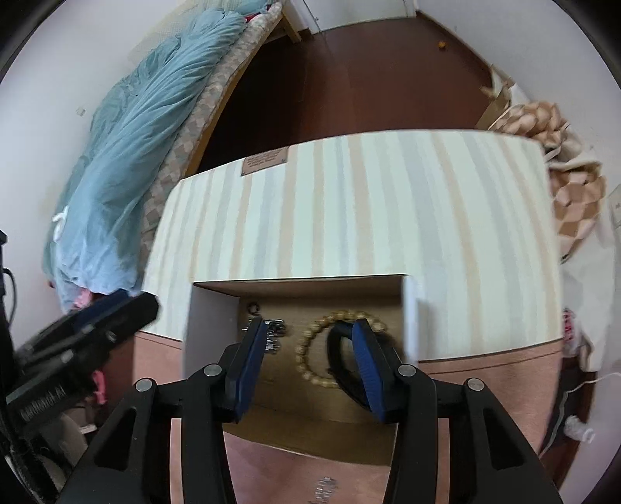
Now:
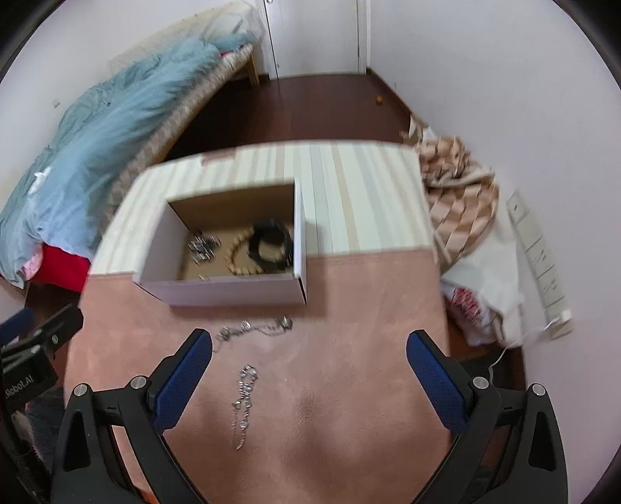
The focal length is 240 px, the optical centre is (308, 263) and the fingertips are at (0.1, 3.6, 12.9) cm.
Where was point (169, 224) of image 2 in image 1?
[208, 308]
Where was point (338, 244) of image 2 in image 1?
[457, 340]
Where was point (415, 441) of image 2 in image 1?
out of view
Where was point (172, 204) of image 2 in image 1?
[206, 286]
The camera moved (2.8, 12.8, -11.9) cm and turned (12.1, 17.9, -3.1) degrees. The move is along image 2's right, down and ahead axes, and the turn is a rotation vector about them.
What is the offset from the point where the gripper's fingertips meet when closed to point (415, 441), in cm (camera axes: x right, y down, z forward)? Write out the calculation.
In image 1: out of view, so can't triangulate
Depth by eye ≈ 17.5 cm
Right of the camera ≈ 10.8 cm
Down from the camera ≈ 18.0 cm
From the fingertips = (right, down, depth) − fingertips = (10.8, 18.0, 17.5) − (0.1, 3.6, 12.9) = (10.7, 14.4, 4.6) cm
Between the fingers? no
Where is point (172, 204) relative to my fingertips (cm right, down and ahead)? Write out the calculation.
In image 1: (206, 286)
Lens distortion: too large to triangulate
Depth by eye ≈ 27.1 cm
Right of the camera ≈ -17.9 cm
Down from the camera ≈ -7.8 cm
From the fingertips = (right, down, depth) − fingertips = (-17.9, -7.8, 27.1) − (0.1, 3.6, 12.9) = (-18.0, -11.4, 14.2) cm
Between the fingers? no
